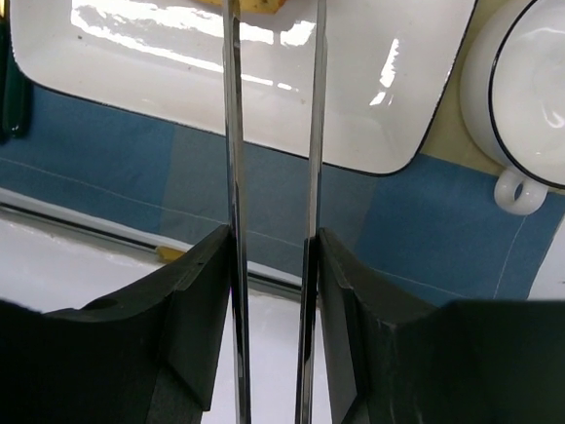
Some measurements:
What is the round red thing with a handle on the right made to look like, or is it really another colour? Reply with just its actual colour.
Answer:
White
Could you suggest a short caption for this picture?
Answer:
Gripper reaching over a white tray
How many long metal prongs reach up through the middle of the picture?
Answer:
Two metal prongs
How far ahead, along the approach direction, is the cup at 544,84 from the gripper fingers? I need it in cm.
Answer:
10.4
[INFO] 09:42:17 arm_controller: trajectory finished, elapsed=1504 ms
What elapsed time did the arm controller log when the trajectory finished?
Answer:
The log gives an elapsed time of 1504 ms.
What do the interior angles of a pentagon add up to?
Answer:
540 degrees
